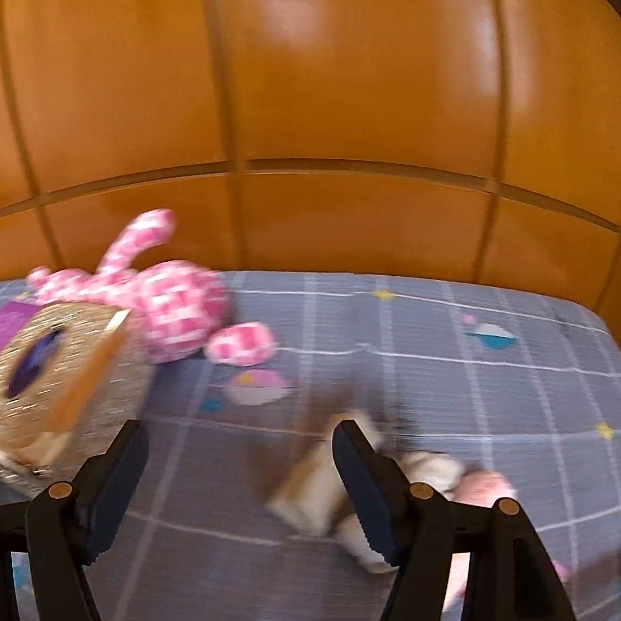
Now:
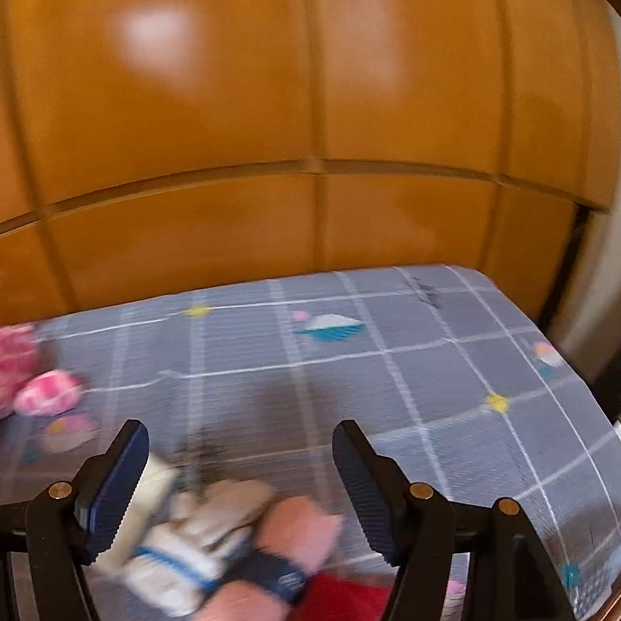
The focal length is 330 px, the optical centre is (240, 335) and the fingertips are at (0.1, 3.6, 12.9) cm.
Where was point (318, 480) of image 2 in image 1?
[486, 463]
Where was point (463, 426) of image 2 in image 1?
[582, 443]
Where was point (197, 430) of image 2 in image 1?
[393, 404]
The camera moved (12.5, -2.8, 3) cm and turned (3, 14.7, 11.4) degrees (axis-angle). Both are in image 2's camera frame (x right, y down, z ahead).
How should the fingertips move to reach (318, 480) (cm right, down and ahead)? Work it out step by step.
Same point in image 1: (486, 463)
Lens distortion: too large to triangulate
Estimated depth: about 24.7 cm
Right of the camera: about 6.5 cm
Down from the camera: about 11.9 cm
Offset = (right, down, depth) - fingertips = (6.5, 11.9, 24.7) - (0.1, 3.6, 12.9) = (6.4, 8.3, 11.8) cm
Would closing now pinch that exact spot? no
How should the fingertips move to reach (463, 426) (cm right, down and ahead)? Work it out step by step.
Same point in image 1: (582, 443)
Lens distortion: too large to triangulate
Estimated depth: about 26.1 cm
Right of the camera: about 22.0 cm
Down from the camera: about 8.9 cm
Offset = (right, down, depth) - fingertips = (22.0, 8.9, 26.1) - (0.1, 3.6, 12.9) = (21.9, 5.3, 13.2) cm
Would closing now pinch that exact spot? no
